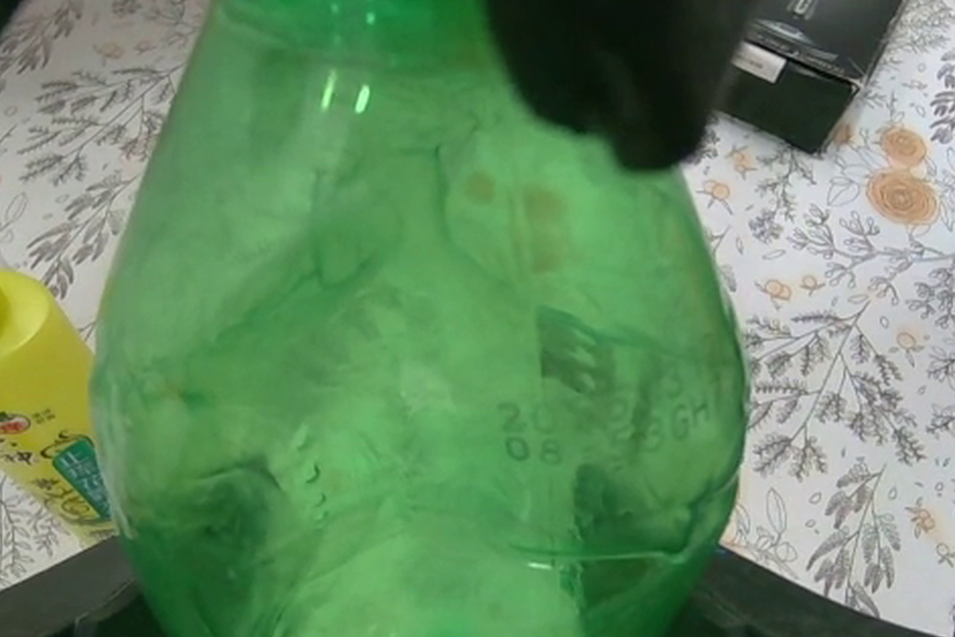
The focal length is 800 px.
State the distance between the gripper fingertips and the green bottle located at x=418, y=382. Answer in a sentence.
The separation between the fingertips and the green bottle located at x=418, y=382 measures 8.3 centimetres.
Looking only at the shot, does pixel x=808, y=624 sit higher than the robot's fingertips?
No.
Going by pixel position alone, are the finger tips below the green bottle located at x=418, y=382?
Yes.
